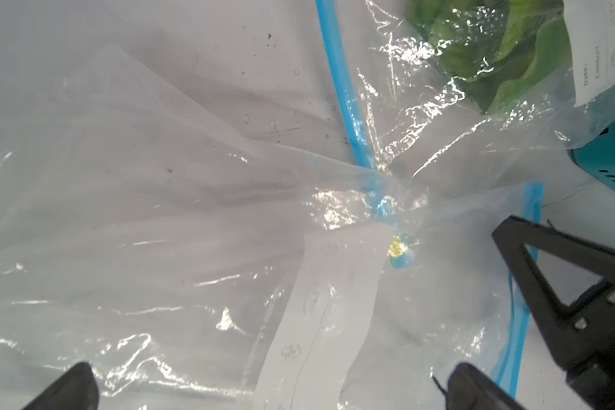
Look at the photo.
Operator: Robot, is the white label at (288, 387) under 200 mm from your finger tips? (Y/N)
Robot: Y
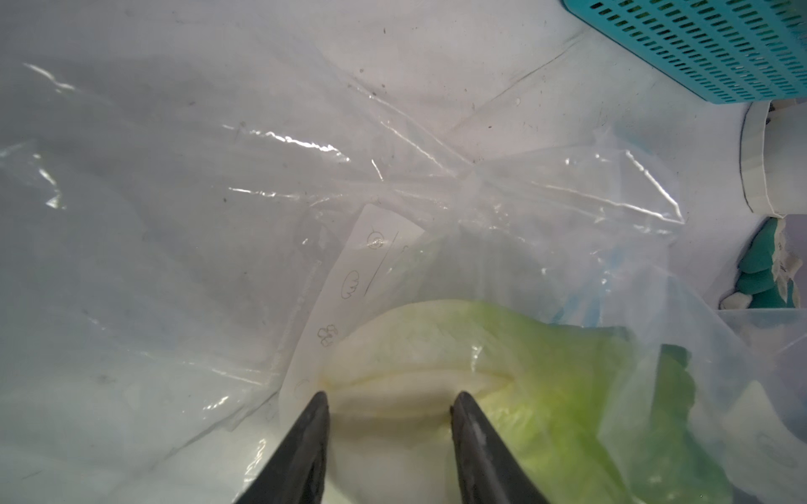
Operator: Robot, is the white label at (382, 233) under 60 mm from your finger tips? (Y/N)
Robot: N
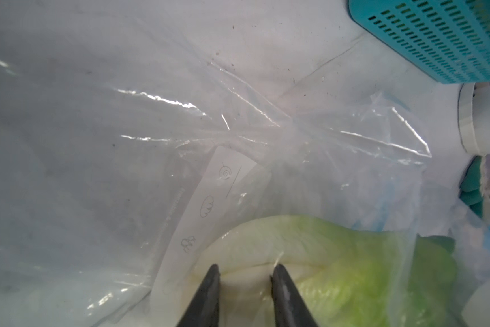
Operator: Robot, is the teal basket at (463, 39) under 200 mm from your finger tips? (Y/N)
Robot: N
